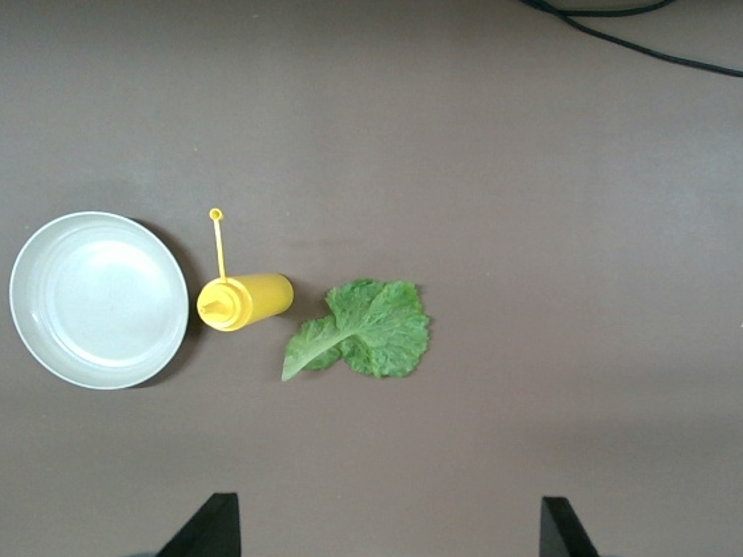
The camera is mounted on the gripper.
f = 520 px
lateral correction for the yellow squeeze bottle @ (231, 302)	left
lateral correction for the green lettuce leaf @ (374, 329)	left
the green lettuce leaf @ (374, 329) depth value (cm)	56.9
